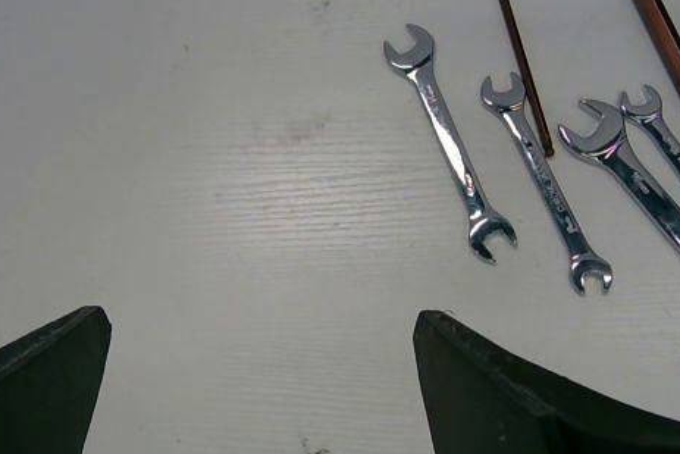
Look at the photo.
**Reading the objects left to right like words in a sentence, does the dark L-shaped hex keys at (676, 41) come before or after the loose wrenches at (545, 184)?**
After

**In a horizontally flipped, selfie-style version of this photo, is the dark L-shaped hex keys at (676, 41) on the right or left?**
Left

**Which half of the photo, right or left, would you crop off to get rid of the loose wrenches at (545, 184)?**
Right

